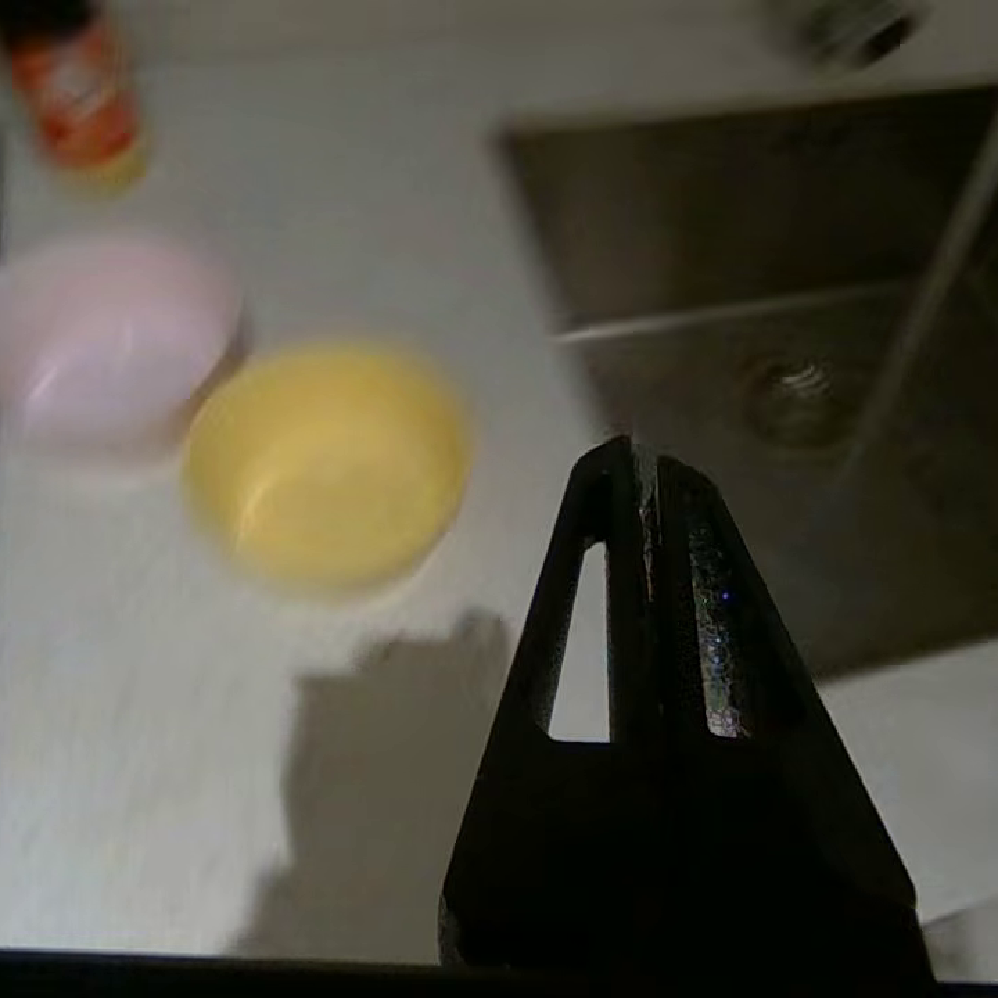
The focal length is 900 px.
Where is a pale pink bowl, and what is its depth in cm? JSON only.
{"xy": [92, 348], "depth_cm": 46.7}
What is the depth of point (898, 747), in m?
0.390
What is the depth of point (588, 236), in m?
0.690
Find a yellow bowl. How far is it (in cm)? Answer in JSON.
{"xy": [326, 438], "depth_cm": 44.5}
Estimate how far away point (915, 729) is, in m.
0.395
